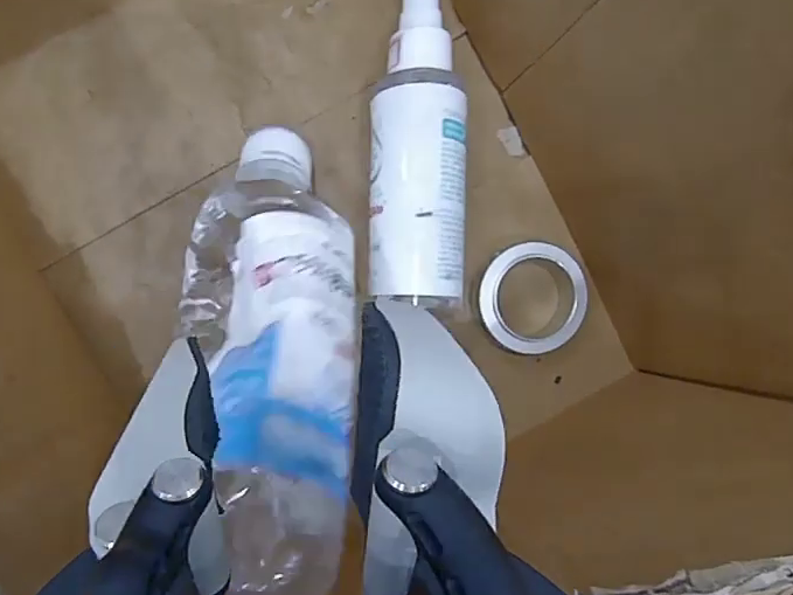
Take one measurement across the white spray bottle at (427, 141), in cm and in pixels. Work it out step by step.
Real size ≈ 3.9 cm
Edges: (370, 141), (466, 142)
Size in the image = √((466 − 370)² + (142 − 141)²) = 96 px
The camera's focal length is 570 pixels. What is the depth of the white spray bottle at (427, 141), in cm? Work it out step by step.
Depth = focal length × real size ÷ size in the image = 570 × 3.9 ÷ 96 = 23.2 cm
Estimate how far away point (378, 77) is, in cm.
25.5
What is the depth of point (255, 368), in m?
0.160
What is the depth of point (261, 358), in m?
0.162
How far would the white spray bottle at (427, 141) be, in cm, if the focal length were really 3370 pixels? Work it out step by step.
Depth = focal length × real size ÷ size in the image = 3370 × 3.9 ÷ 96 = 136.9 cm
